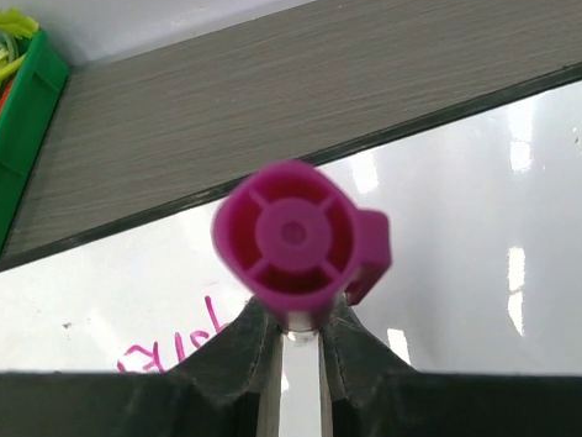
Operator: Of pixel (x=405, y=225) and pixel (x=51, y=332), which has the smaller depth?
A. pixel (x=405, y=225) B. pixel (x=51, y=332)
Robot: A.
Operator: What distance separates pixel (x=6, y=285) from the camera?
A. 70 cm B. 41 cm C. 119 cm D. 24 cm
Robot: D.
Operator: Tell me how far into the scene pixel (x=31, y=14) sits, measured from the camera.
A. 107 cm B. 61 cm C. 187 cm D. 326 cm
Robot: B.
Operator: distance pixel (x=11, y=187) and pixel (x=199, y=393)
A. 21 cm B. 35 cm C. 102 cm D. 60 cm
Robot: D.
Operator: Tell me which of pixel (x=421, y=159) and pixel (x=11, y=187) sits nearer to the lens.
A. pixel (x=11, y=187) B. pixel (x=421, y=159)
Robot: B.
